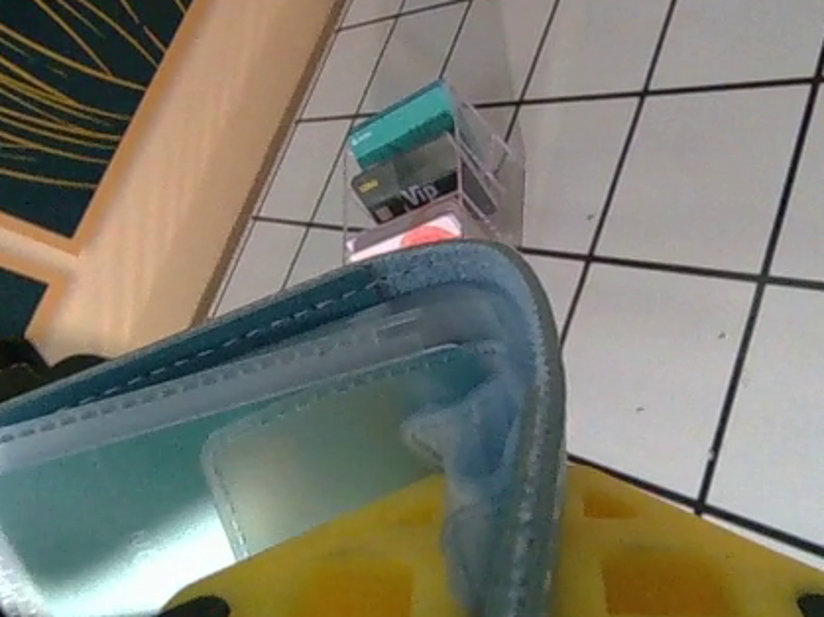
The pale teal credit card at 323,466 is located 0.045 m from the end effector's fingertips.
